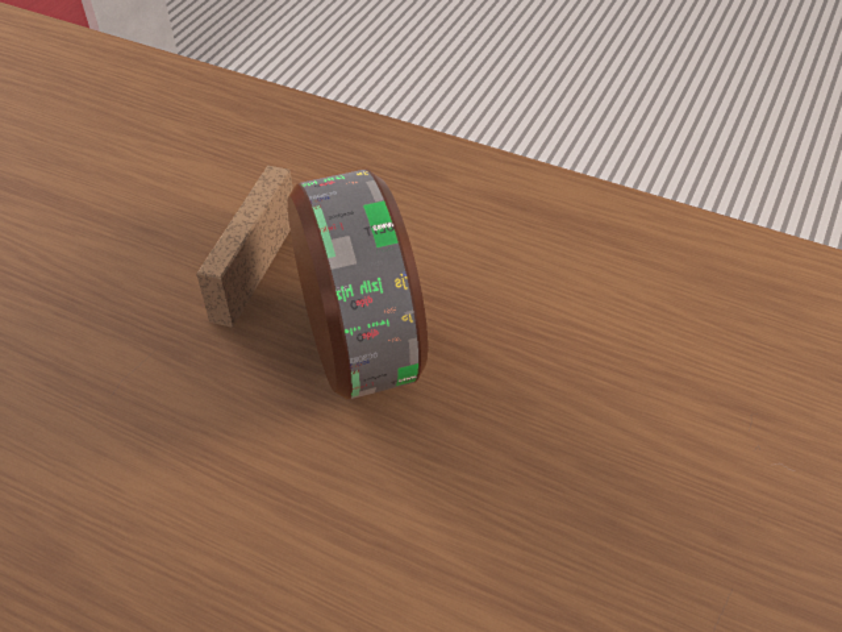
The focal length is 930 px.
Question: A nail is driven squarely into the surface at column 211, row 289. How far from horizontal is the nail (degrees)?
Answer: approx. 0°

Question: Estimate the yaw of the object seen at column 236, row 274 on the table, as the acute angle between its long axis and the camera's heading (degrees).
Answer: approx. 18°

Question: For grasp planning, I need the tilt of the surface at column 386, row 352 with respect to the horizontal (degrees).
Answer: approx. 80°

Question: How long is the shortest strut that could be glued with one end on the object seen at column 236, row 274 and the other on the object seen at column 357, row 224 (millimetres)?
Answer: approx. 23 mm

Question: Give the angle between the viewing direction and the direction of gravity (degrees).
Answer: approx. 42°

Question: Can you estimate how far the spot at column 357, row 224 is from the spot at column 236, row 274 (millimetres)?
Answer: approx. 90 mm

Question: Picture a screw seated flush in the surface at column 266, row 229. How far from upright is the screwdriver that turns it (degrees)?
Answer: approx. 90°

